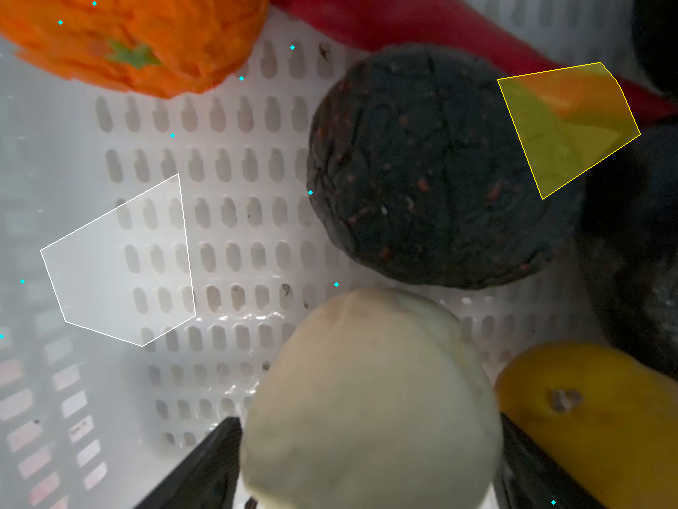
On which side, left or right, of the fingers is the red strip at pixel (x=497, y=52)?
Right, no doubt.
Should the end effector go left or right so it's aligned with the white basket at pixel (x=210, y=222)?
Left!
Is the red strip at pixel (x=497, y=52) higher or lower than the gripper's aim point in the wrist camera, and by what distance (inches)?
The red strip at pixel (x=497, y=52) is 4.0 inches up.
